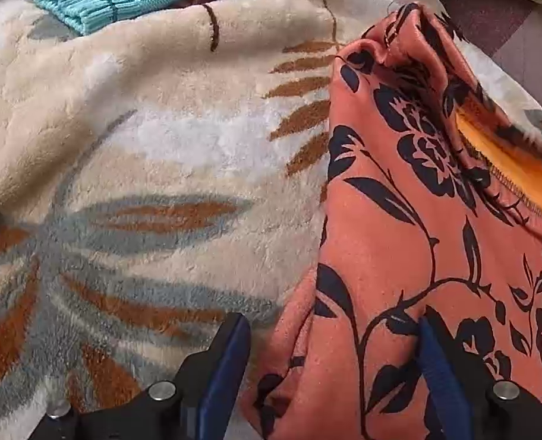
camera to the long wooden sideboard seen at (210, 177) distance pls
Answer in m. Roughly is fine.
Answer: not found
